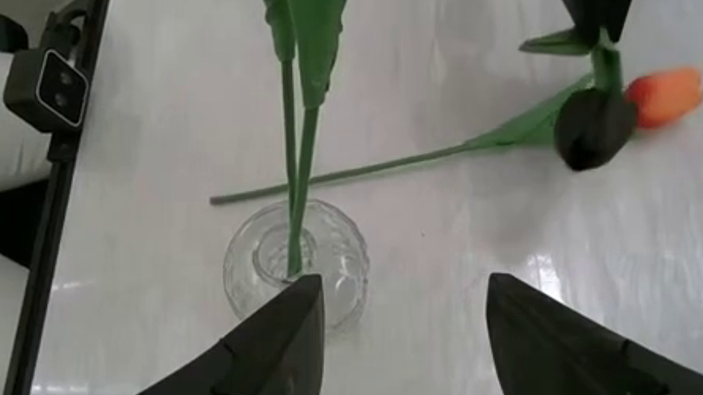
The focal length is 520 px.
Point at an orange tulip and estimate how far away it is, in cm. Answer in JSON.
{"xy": [664, 92], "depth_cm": 31.4}
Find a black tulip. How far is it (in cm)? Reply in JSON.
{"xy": [594, 124], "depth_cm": 26.0}
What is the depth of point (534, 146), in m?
0.34
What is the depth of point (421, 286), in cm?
31.5
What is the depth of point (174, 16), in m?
0.41
